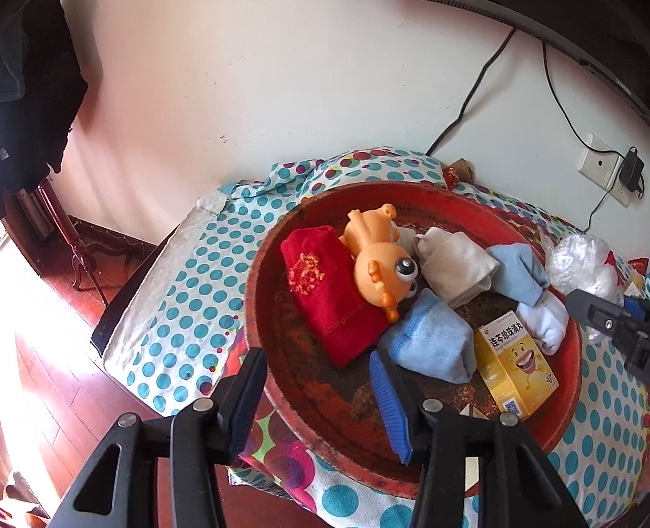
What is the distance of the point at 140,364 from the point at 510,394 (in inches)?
17.94

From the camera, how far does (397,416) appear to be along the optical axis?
72 millimetres

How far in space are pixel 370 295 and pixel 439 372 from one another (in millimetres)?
73

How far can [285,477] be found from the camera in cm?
13.2

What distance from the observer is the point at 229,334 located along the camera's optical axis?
0.36m

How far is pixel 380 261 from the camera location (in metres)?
0.17

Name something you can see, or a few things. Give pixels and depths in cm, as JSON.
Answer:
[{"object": "rolled socks", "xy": [430, 342], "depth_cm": 16.3}, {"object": "yellow box", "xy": [513, 369], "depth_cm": 15.5}, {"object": "orange toy fish", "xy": [380, 264], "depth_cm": 17.1}]

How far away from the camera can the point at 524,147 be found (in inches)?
13.26

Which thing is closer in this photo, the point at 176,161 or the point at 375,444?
the point at 375,444

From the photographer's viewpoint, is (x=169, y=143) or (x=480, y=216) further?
(x=169, y=143)

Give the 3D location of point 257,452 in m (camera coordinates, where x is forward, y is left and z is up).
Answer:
(0.142, 0.045, -0.126)

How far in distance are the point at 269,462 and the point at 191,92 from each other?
2.229 feet

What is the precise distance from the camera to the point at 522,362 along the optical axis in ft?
0.52

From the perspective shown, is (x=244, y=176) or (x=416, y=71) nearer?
(x=416, y=71)

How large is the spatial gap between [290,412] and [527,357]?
7.37 inches

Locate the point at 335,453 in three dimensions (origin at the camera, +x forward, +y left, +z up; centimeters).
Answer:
(11.6, -0.6, -10.0)

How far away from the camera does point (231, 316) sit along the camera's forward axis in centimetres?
38.5

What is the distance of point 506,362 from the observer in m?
0.16
